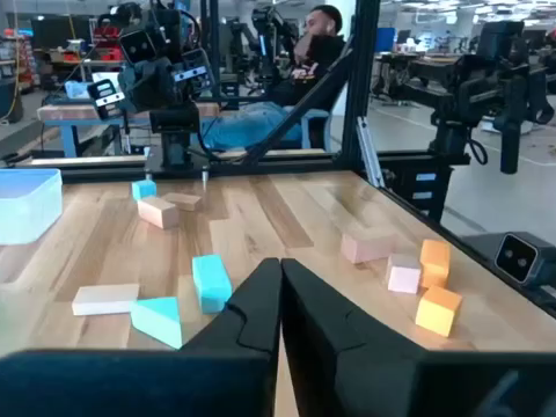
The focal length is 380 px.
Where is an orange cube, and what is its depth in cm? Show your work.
Pixel: (440, 301)
Opposite edges: (430, 330), (445, 289)
Apparent span = sqrt((445 - 430)^2 + (330 - 289)^2) = 44 px
True span ≈ 4.0 cm
Depth = focal length * true span / apparent span = 380 * 4.0 / 44 = 34.5 cm
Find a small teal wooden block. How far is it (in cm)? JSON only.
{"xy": [145, 187], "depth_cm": 62.5}
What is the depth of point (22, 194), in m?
0.585
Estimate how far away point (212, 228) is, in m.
0.537
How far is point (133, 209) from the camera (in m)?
0.599
